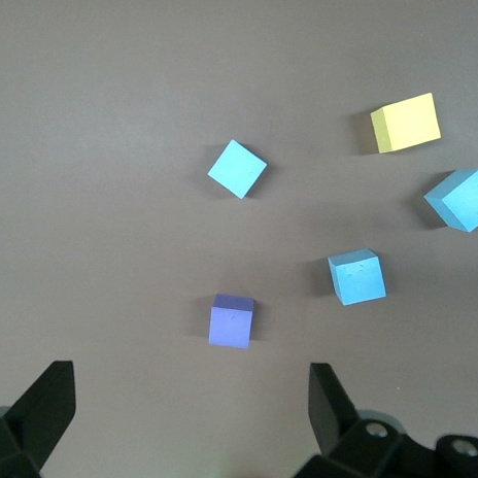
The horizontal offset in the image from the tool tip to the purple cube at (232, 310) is 0.033 meters right.
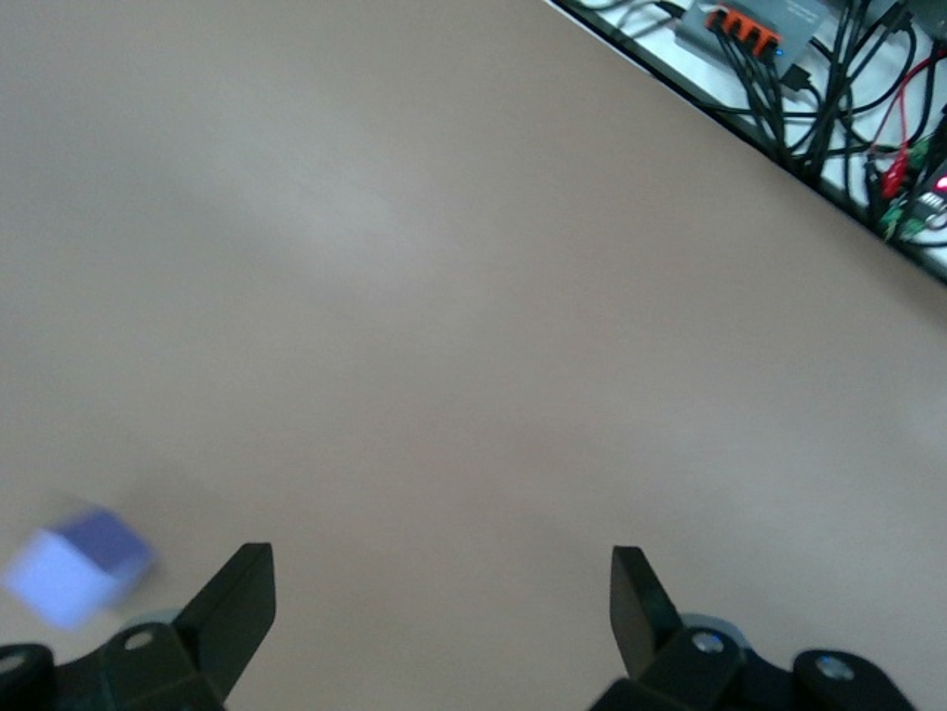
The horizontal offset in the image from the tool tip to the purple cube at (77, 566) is 0.307 meters left.
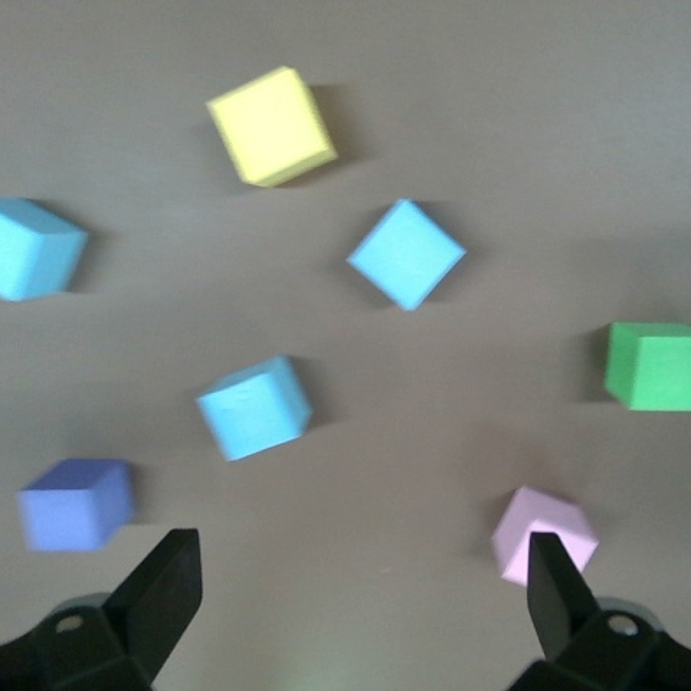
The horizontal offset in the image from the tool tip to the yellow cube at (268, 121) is 0.083 meters left.
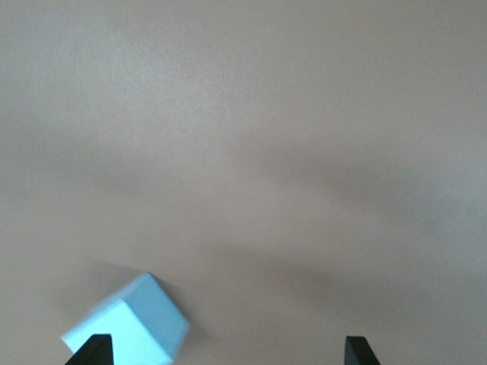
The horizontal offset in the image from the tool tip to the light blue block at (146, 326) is 0.068 meters left.
